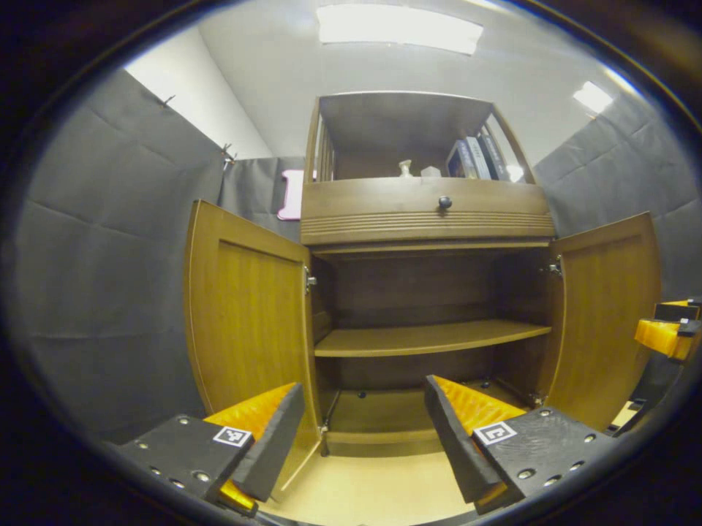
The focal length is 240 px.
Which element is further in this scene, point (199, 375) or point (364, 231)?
point (364, 231)

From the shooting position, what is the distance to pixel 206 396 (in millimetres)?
149

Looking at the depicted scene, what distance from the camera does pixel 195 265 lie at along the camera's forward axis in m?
0.17

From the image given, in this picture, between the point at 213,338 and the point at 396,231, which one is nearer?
the point at 213,338

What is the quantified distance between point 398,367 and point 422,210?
56.4 cm

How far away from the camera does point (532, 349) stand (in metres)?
0.41

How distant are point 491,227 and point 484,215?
2.9 cm

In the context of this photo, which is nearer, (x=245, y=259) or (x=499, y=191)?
(x=245, y=259)

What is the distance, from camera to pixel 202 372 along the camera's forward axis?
0.508 ft

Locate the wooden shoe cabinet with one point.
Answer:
(428, 219)

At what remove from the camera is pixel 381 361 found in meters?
0.69

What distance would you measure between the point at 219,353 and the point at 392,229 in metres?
0.35

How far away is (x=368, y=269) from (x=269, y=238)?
17.89 inches

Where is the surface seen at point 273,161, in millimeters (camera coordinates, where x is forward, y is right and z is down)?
(1025, -394, -578)

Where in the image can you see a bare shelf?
[428,337]

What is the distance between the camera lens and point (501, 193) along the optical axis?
38.6 centimetres

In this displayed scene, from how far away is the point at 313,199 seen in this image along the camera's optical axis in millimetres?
436

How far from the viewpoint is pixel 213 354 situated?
0.18m

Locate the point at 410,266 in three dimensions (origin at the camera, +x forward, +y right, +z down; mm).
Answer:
(708, 185, 11)
